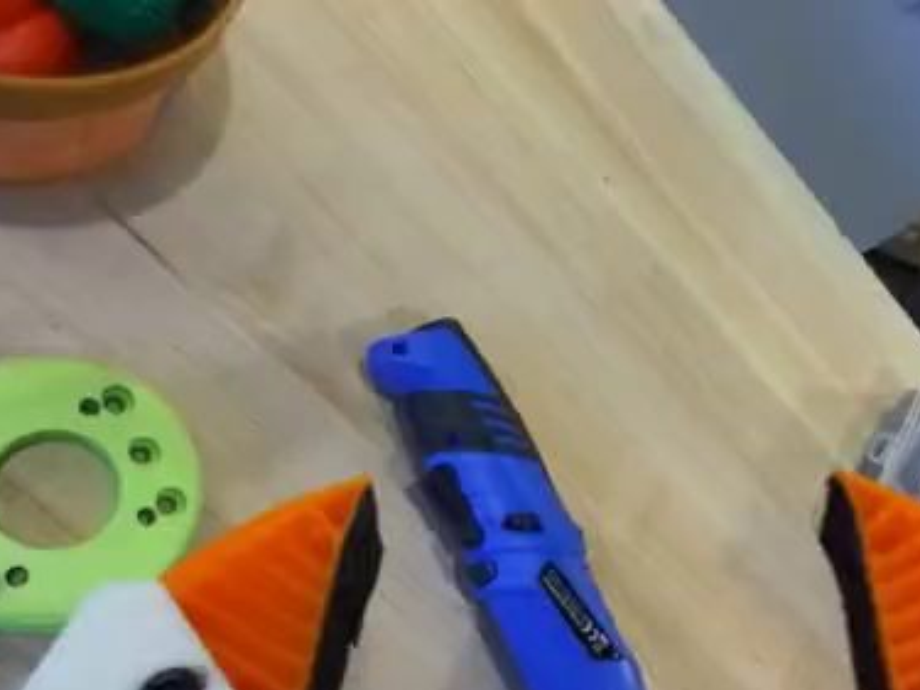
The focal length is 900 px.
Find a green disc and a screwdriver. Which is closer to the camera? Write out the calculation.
Green disc: pixel (28, 480), depth ≈ 29.2 cm
Screwdriver: pixel (506, 541), depth ≈ 35.0 cm
Compare the depths: 29.2 < 35.0
Answer: green disc
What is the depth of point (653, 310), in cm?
46.3
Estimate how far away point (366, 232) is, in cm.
38.1
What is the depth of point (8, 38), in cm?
25.2
